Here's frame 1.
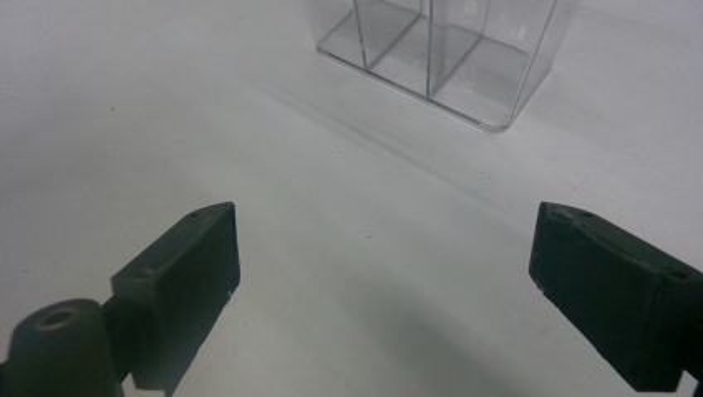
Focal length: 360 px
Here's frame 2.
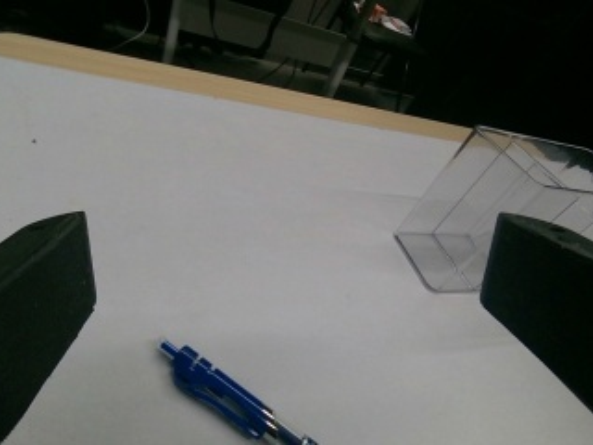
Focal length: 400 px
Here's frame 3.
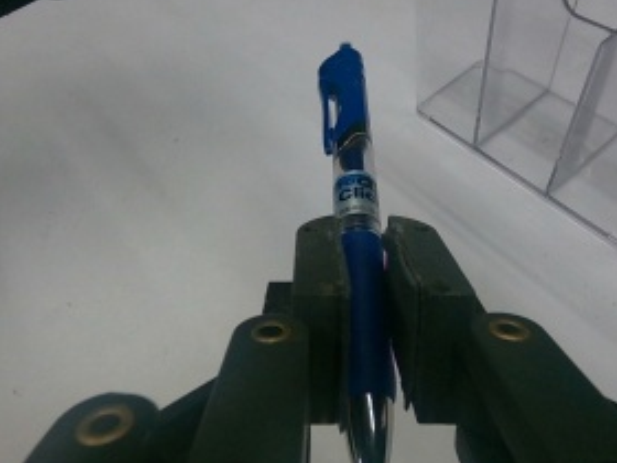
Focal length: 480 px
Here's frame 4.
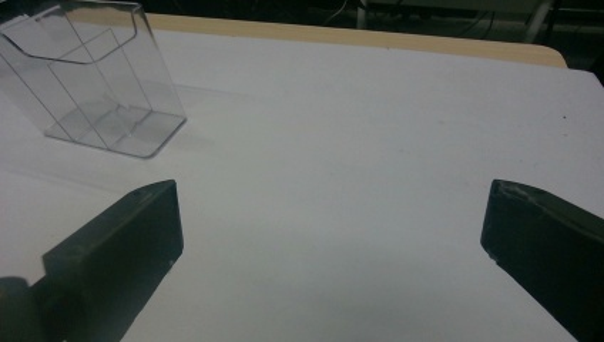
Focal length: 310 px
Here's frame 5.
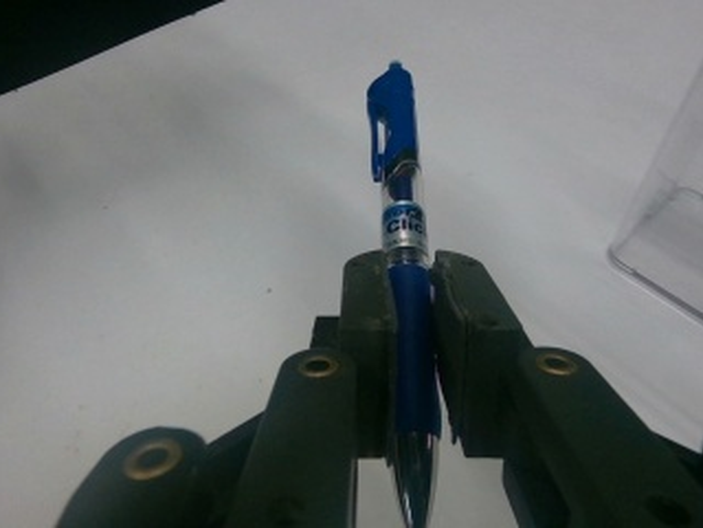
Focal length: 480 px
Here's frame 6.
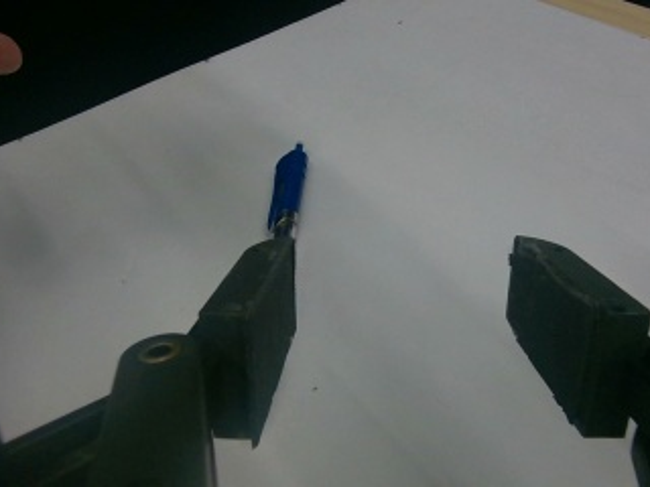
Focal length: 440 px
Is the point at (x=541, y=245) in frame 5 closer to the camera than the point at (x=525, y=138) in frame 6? yep
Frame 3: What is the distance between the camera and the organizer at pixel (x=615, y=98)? around 15.0 cm
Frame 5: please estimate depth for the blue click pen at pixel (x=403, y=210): around 11.0 cm
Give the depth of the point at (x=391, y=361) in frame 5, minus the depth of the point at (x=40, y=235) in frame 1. -11.7 cm
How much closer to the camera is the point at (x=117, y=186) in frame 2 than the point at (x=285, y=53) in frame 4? 11.5 cm
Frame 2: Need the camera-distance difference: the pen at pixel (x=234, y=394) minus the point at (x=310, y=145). around -20.7 cm
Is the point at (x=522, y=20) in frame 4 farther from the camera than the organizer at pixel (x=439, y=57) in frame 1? yep
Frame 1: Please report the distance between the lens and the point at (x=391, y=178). around 17.4 cm
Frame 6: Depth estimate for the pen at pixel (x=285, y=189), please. around 22.3 cm
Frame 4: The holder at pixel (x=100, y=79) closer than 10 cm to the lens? nope
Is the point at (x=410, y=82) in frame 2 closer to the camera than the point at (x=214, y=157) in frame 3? nope
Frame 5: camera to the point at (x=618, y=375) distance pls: around 15.7 cm
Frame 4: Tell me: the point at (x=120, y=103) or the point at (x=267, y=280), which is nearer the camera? the point at (x=267, y=280)
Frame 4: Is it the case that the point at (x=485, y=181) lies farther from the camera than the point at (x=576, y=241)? yep
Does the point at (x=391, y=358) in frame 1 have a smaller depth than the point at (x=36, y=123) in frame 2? yep
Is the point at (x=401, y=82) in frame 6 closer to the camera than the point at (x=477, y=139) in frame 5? nope
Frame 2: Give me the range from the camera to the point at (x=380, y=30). around 192.4 cm
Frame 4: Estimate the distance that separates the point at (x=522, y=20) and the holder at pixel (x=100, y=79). around 204.2 cm
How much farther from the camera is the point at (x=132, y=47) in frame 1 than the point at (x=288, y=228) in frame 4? 5.3 cm
